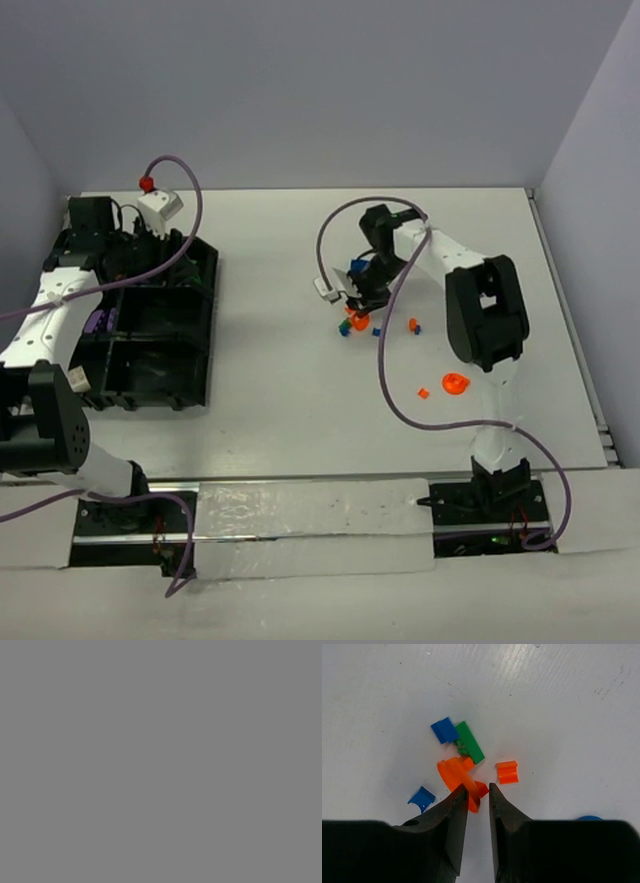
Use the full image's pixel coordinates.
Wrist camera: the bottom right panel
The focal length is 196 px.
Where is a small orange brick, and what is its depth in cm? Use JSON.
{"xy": [507, 772], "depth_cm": 15.9}
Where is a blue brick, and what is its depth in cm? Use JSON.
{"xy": [444, 729], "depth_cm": 14.1}
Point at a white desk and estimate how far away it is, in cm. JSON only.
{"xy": [570, 704], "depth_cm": 14.9}
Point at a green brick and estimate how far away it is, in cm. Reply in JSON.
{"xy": [471, 746], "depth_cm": 14.7}
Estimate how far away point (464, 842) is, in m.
0.188
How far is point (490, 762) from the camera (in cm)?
16.2
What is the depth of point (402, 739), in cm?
15.2
